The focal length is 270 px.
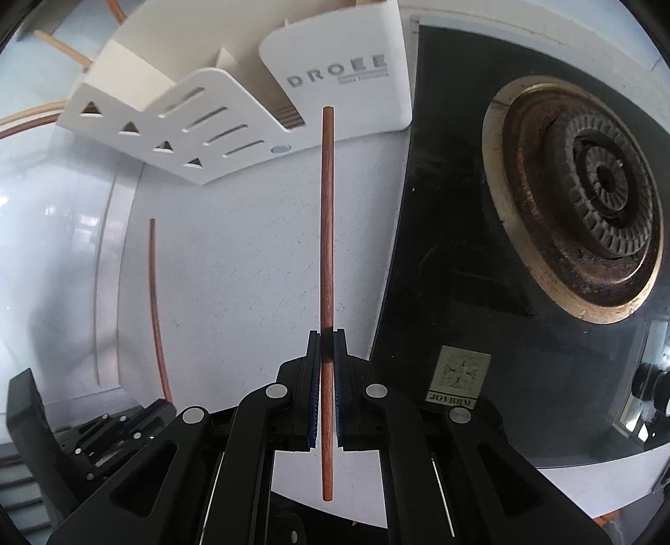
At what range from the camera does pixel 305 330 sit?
0.645ft

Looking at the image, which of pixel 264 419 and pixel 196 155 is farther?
pixel 196 155

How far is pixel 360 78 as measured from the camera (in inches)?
4.81

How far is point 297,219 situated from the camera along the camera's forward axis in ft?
0.670

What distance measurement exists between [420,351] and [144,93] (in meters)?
0.252

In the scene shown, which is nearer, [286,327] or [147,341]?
[286,327]

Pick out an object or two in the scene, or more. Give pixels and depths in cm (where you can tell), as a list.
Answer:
- matching chopstick (327, 218): 11.3 cm
- rusty burner (591, 201)
- black glass gas hob (440, 254)

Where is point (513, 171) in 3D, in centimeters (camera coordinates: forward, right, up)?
(14.7, 12.4, 7.1)

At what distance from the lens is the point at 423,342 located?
0.553 ft

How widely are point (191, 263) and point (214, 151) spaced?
0.370 feet

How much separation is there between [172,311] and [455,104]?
1.064ft

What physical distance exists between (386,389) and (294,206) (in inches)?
6.37

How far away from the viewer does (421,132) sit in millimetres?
173

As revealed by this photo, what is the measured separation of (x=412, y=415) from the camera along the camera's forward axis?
68mm

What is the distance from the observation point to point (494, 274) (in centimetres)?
15.6

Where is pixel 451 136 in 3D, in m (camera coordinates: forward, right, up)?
(0.166, 0.086, 0.101)

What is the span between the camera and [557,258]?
5.33 inches

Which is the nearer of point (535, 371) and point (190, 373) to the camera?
point (535, 371)
